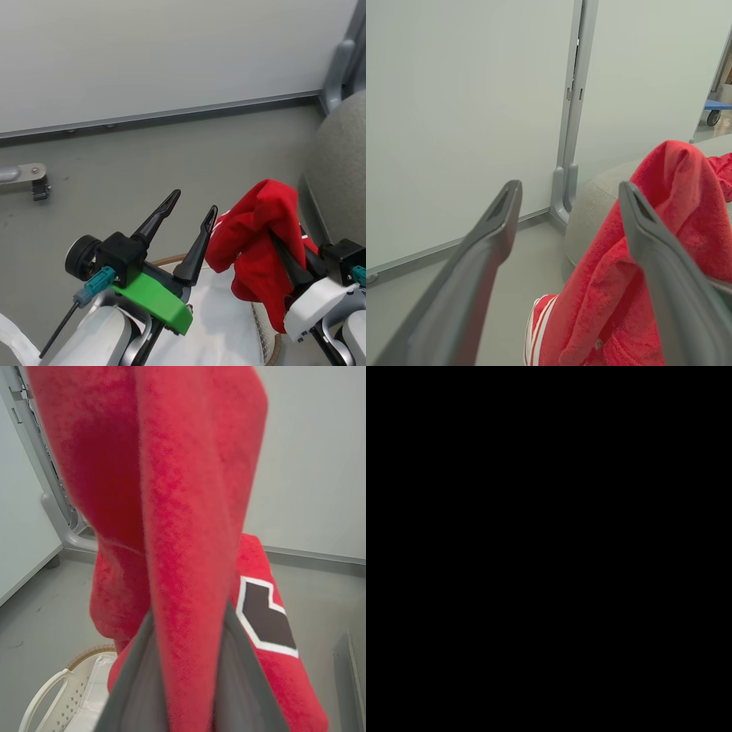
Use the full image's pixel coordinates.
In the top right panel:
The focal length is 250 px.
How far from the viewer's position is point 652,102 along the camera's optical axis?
3.342ft

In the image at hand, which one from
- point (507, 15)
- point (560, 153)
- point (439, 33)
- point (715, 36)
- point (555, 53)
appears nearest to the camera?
point (439, 33)

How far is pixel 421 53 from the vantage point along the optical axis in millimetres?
477

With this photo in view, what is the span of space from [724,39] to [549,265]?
1392mm

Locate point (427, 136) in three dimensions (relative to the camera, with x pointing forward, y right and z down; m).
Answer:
(0.558, -0.267, -0.104)

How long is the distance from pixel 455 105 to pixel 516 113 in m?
0.163

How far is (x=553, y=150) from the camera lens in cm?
80.4

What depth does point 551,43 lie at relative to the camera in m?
0.636

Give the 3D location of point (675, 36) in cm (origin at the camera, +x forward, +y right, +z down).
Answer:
(92.4, 50.3, -58.2)

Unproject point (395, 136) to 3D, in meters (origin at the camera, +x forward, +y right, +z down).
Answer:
(0.520, -0.315, -0.095)

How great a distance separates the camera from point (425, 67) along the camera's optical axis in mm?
493

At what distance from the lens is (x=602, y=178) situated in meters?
0.605

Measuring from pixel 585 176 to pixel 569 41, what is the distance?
0.480m

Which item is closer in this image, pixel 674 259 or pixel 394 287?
pixel 674 259

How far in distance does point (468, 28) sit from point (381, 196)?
0.404 m

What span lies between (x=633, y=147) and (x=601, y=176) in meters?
0.550

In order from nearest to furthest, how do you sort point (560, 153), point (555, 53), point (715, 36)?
point (555, 53) < point (560, 153) < point (715, 36)

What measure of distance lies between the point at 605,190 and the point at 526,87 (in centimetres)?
34.0

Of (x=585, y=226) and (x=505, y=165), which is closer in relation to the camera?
(x=585, y=226)

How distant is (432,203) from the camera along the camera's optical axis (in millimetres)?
634

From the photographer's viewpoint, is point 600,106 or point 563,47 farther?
point 600,106

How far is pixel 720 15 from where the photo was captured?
1048 mm

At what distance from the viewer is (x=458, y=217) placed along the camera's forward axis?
70.0 cm
